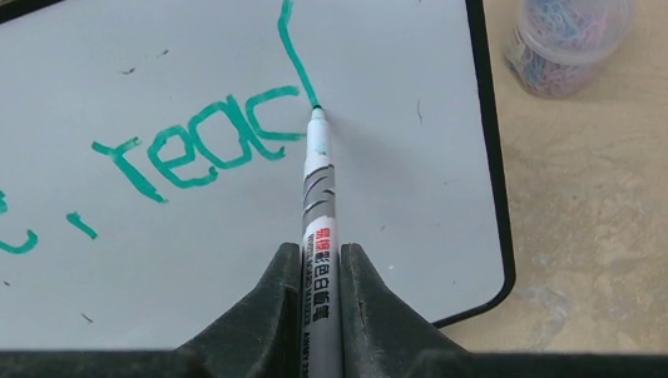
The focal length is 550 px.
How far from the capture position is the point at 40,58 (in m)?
0.170

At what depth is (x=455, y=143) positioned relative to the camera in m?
0.215

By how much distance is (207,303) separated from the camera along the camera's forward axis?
0.238 metres

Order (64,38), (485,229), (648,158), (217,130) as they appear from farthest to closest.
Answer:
(648,158)
(485,229)
(217,130)
(64,38)

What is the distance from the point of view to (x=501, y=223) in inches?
9.59

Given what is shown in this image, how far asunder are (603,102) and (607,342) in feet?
0.471

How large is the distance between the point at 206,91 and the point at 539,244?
21.7cm

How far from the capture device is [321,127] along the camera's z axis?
18.6cm

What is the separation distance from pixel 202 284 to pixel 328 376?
143mm

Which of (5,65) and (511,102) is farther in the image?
(511,102)

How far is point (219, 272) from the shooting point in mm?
230

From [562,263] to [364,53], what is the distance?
0.194 m

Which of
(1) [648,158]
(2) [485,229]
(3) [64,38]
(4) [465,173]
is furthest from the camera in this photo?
(1) [648,158]

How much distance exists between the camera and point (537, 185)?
32.4cm

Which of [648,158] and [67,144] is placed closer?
[67,144]

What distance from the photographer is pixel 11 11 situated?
16.2 cm

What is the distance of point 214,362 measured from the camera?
0.070m

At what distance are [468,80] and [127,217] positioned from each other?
0.138 m

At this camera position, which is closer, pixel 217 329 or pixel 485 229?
pixel 217 329

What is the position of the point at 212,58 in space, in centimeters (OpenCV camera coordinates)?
(-4.0, -4.3, 18.0)

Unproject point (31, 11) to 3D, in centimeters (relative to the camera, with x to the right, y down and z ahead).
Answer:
(-9.1, -5.3, 16.3)

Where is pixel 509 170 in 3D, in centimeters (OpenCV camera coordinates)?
(10.5, -1.1, 32.8)

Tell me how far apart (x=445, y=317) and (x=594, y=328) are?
94 mm
